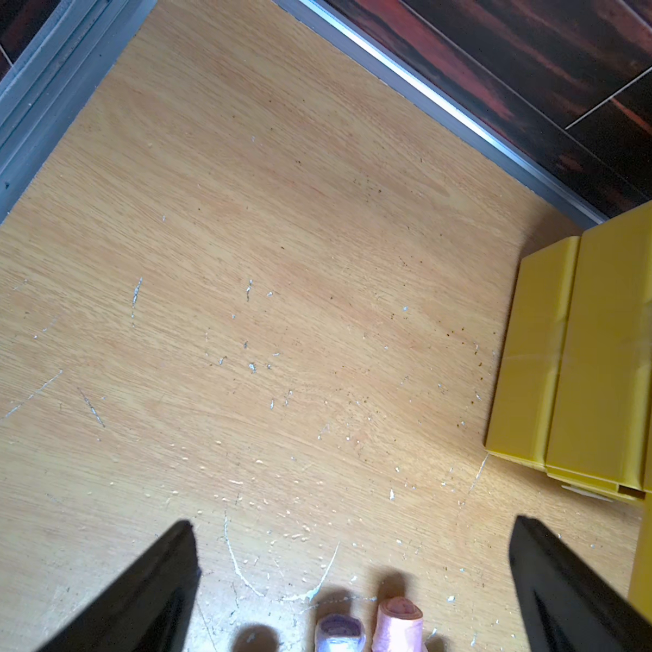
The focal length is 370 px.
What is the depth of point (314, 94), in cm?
36.2
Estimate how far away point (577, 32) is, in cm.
30.1
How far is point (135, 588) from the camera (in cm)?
6.8
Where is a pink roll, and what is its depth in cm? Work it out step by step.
Location: (399, 616)
Edges: (376, 624), (422, 624)
Size in the image = 422 - 376 = 46 px
True size: about 3.7 cm
Distance = focal length * true size / size in the image = 370 * 3.7 / 46 = 29.8 cm
